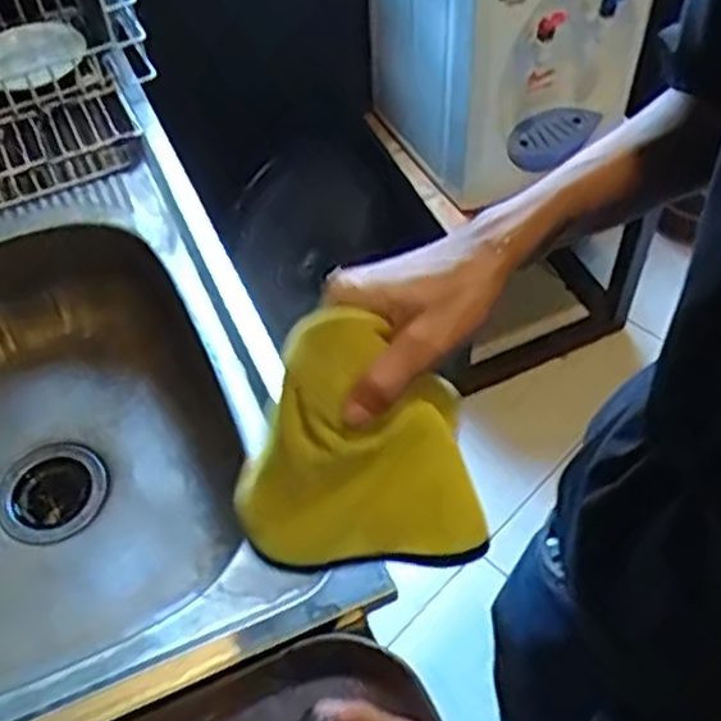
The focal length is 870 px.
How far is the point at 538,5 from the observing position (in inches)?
43.36

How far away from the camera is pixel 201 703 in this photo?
2.044ft

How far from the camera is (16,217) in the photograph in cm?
91.8

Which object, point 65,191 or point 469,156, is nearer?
point 65,191

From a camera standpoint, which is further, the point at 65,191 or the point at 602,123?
the point at 602,123

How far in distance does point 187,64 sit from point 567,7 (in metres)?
0.510

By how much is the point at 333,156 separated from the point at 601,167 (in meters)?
1.023

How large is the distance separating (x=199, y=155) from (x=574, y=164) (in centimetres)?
82.7

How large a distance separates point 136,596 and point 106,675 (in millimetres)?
191

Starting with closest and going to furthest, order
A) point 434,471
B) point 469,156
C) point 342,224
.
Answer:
point 434,471
point 469,156
point 342,224

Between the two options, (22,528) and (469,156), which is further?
(469,156)

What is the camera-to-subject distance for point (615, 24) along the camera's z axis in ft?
3.829

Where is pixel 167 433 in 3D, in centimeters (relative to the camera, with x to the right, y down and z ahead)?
(-20.6, 7.8, 92.2)

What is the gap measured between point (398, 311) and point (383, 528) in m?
0.127

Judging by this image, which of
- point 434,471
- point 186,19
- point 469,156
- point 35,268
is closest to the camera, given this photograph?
point 434,471

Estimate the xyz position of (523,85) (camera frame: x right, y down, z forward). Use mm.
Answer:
(236, -400, 1255)

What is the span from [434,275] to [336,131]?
1042 mm

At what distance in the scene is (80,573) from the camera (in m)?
0.831

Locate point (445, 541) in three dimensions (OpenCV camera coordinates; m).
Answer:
(0.046, 0.099, 0.478)

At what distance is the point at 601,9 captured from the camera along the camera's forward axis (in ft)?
3.788

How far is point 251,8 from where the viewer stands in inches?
47.47

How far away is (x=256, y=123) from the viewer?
50.09 inches

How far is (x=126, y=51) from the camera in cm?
101.2
